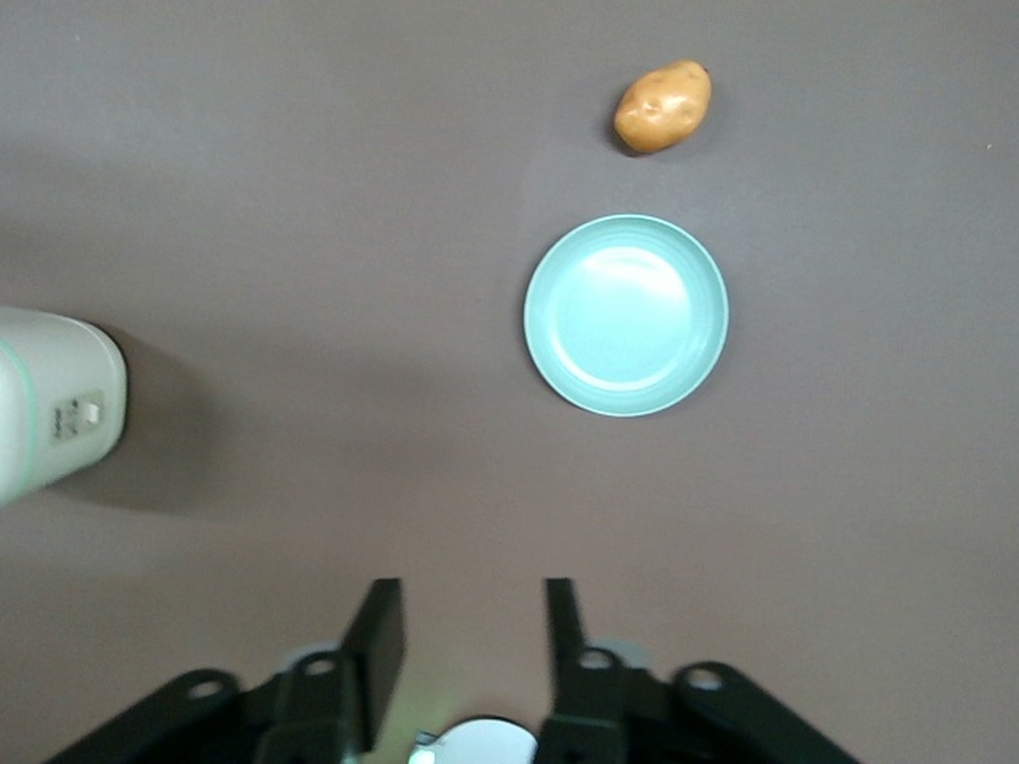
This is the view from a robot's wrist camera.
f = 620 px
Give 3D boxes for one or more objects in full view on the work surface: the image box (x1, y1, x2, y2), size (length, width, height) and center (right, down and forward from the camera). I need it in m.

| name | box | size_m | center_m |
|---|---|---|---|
| turquoise plate | [524, 215, 729, 417] | [0.194, 0.194, 0.021] | [0.115, -0.064, 0.615] |

